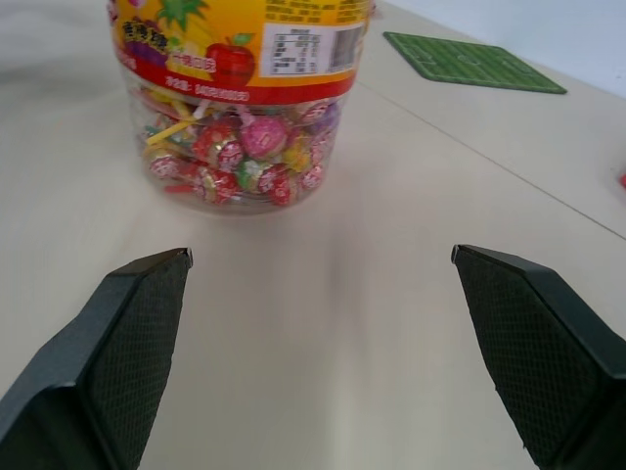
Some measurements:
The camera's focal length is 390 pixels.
In the actual world, point (233, 203) is how far from the yellow label located at (245, 44)? Round it.

Roughly 8 cm

i need the depth for the yellow label located at (245, 44)
Round it.

Roughly 15 cm

How much further from the camera does point (256, 24) appear to be than point (518, 395)? Round it.

Roughly 7 cm

Distance between point (256, 24) and point (317, 147) please
Round it.

Roughly 7 cm

What's the camera depth reading for point (282, 317)? Round it.

Roughly 17 cm

Which has the larger depth value, point (404, 379) or point (145, 147)?

Point (145, 147)

